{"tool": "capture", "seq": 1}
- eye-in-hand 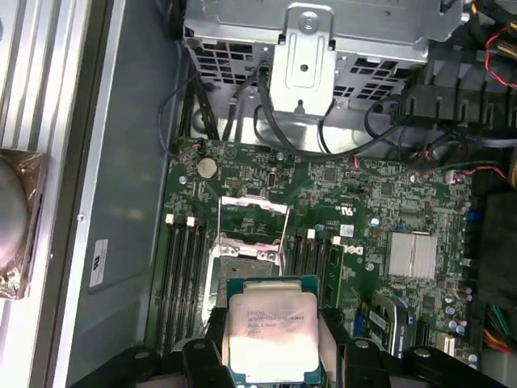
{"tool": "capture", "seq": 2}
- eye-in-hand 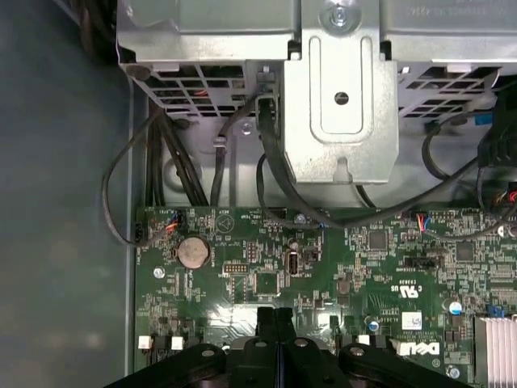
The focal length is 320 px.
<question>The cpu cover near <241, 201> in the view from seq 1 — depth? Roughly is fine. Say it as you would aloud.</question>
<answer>Thirty-two centimetres.</answer>
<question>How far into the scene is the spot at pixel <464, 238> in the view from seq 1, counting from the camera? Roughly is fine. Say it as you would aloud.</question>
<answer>Thirty-one centimetres.</answer>
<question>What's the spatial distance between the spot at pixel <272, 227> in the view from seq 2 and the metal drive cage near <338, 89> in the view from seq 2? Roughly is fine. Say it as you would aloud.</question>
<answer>Eleven centimetres.</answer>
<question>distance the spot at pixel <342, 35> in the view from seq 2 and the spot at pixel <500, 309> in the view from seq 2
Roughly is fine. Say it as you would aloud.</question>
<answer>Twenty centimetres.</answer>
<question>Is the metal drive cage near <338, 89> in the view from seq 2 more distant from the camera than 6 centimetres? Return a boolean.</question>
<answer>True</answer>
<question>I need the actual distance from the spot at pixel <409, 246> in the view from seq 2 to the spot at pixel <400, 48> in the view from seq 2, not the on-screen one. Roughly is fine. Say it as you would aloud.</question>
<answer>Thirteen centimetres.</answer>
